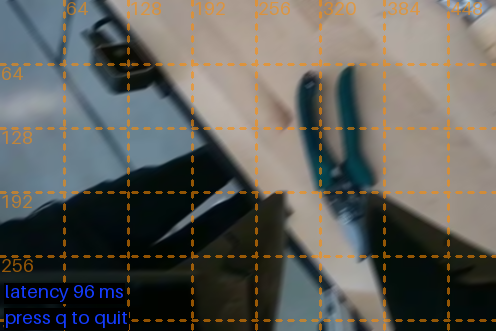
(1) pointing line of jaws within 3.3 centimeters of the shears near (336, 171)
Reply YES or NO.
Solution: NO
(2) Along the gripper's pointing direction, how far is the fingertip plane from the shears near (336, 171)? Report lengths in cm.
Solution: 14.3 centimeters
